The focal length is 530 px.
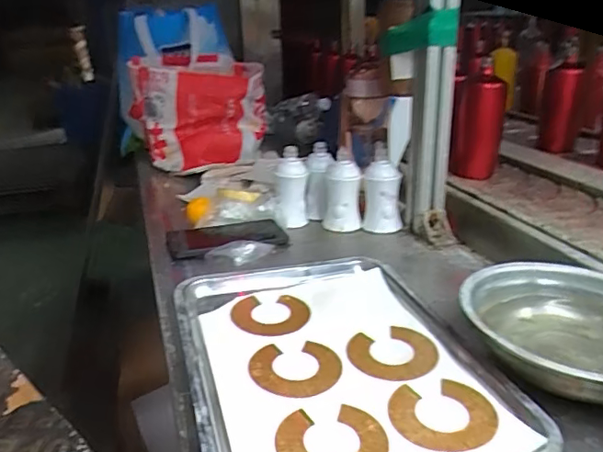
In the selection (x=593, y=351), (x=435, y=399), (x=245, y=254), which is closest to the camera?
(x=435, y=399)

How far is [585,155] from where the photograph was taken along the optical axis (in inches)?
42.88

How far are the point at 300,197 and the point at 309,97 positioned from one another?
65.8cm

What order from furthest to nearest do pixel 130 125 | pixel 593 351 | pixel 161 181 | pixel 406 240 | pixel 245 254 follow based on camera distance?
pixel 130 125, pixel 161 181, pixel 406 240, pixel 245 254, pixel 593 351

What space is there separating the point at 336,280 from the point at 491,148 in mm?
524

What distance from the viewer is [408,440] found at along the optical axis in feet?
1.32

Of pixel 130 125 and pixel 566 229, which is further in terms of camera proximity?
pixel 130 125

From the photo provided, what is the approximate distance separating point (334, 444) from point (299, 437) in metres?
0.03

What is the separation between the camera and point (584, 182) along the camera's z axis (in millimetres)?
930

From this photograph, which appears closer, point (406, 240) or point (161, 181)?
point (406, 240)

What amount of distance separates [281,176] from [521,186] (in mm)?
434

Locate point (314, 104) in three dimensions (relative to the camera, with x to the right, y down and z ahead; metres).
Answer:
(0.034, -0.313, 1.365)

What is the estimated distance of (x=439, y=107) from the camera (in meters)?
0.73

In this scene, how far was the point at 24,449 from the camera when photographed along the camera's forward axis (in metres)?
0.59

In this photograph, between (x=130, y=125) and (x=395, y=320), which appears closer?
(x=395, y=320)

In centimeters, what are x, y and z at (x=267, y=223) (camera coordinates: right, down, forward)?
(-5.1, -0.3, 80.6)

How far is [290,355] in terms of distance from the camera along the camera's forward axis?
0.50 meters

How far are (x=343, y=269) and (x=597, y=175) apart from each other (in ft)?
1.86

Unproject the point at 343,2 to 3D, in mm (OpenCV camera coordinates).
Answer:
(144, -773, 1832)

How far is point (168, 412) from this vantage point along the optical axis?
1.16 meters

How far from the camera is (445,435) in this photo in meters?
0.41

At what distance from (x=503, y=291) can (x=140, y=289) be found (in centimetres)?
152.7

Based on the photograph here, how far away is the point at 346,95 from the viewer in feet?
2.86
